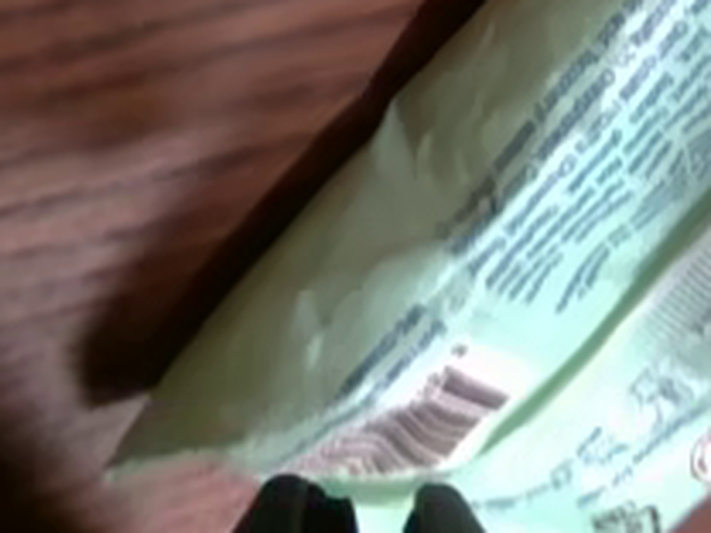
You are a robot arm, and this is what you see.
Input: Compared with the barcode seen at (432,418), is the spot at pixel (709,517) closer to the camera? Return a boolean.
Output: false
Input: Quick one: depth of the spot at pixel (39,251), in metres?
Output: The camera is 0.11 m from the spot at pixel (39,251).
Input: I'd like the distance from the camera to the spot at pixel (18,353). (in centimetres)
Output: Roughly 12 cm.
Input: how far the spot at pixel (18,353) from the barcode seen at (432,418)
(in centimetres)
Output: It's about 4 cm.
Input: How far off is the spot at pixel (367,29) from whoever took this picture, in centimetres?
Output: 11 cm, roughly.
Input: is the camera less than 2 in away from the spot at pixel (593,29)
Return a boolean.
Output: false
